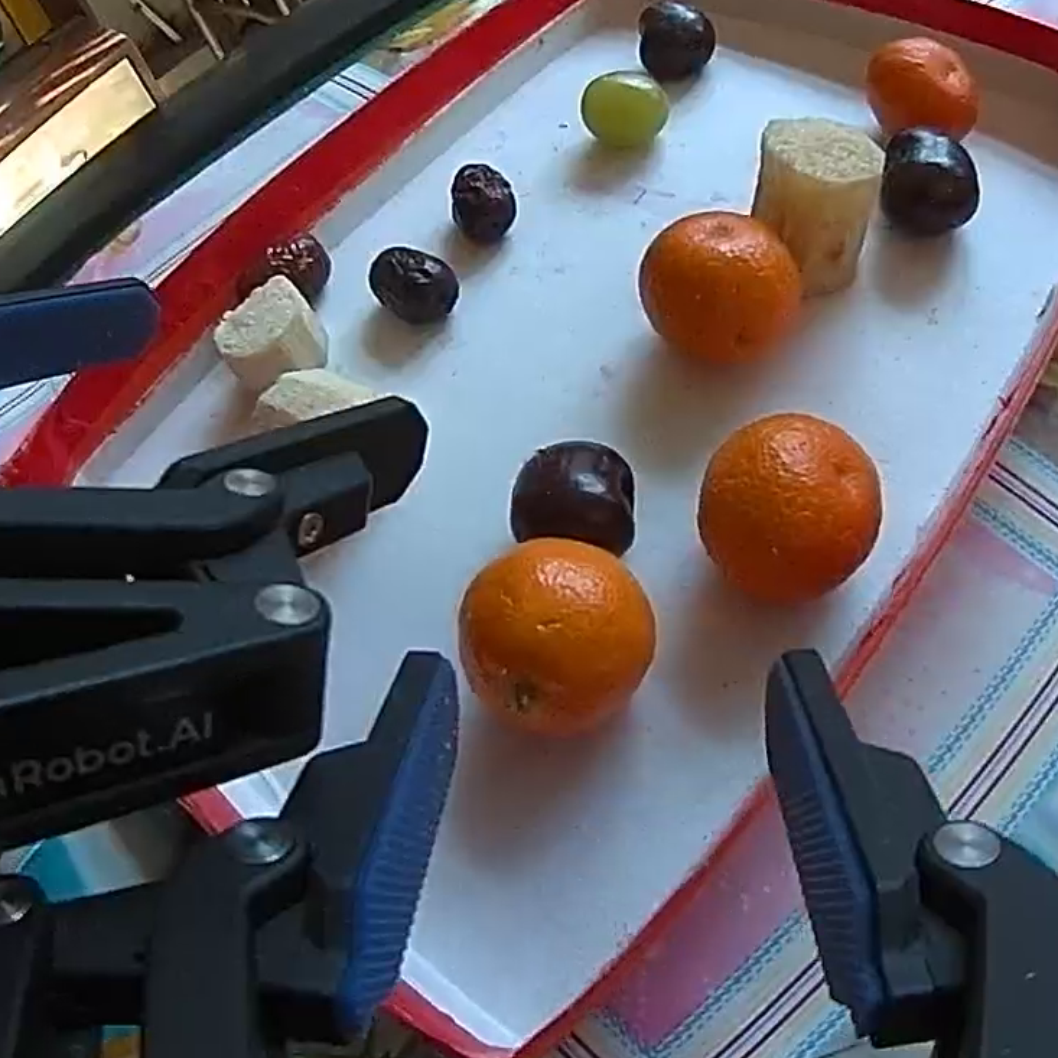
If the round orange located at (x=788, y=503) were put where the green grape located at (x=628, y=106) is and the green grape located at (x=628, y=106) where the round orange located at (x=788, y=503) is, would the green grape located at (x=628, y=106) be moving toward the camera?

Yes

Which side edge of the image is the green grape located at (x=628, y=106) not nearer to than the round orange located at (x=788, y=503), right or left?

Right

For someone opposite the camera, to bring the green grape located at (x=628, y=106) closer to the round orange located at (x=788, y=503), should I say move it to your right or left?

Left

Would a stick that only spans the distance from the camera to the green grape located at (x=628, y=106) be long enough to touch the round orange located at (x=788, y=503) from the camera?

Yes

